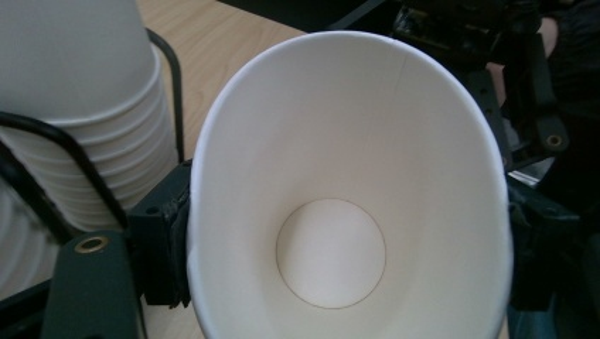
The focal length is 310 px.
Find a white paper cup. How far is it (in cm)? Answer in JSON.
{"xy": [354, 212], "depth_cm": 14.0}
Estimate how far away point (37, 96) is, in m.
0.131
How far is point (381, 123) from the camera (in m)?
0.098
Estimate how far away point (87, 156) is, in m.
0.153
